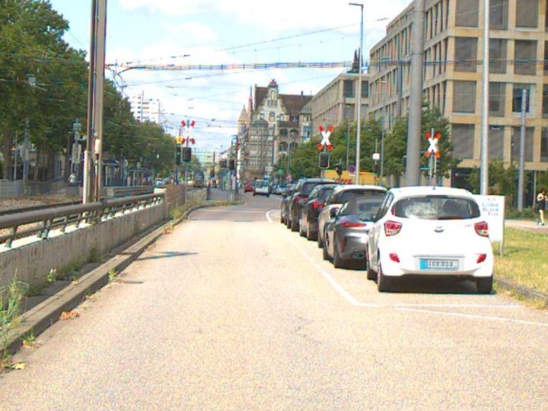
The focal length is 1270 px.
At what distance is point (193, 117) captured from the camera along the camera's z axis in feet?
227

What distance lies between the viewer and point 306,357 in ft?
37.7

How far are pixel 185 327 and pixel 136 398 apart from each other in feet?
14.8

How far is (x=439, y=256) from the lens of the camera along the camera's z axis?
1843cm

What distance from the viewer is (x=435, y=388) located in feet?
32.5

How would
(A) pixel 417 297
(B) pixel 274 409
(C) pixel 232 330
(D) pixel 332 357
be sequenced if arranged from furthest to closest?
(A) pixel 417 297 > (C) pixel 232 330 > (D) pixel 332 357 > (B) pixel 274 409

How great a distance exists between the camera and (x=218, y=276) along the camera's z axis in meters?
21.6

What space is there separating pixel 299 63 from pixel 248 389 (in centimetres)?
4941

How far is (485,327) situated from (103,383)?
571 centimetres

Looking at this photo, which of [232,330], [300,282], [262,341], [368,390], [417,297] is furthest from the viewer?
[300,282]

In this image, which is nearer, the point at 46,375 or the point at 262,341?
the point at 46,375

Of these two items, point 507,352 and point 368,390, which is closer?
point 368,390

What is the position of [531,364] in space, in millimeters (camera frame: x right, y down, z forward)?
(2275, 1340, 11319)

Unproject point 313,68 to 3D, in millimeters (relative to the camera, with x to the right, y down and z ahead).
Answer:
(1807, -6012, 58354)

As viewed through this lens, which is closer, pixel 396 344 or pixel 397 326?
pixel 396 344

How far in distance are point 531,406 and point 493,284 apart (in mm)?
9727

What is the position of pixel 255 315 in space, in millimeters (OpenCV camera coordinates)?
(-227, 1248, 15235)

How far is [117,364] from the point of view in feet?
35.8

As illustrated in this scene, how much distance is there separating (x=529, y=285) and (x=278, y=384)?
9242 mm

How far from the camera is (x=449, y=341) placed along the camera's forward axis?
12.9 metres

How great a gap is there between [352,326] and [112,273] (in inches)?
279

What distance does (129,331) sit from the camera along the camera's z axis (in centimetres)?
1338

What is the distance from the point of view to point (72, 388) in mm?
9669
